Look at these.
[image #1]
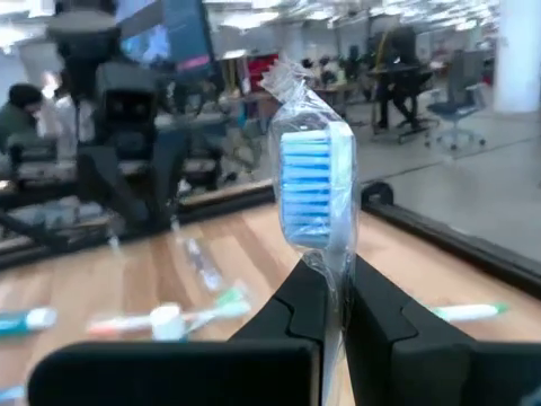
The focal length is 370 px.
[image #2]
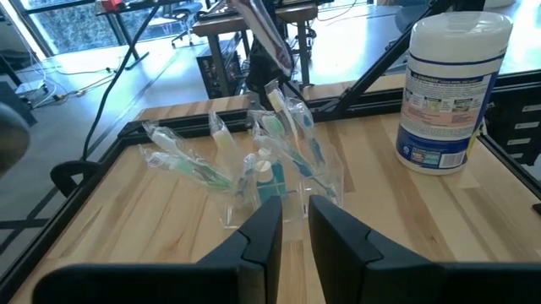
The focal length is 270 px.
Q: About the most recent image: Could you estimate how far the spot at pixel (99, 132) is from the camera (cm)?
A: The distance from the camera to the spot at pixel (99, 132) comes out to 256.0 cm.
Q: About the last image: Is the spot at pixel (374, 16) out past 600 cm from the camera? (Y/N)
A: N
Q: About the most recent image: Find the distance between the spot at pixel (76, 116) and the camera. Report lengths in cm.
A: The depth of the spot at pixel (76, 116) is 298.6 cm.
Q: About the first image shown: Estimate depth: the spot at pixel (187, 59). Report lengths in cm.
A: The camera depth at the spot at pixel (187, 59) is 101.4 cm.
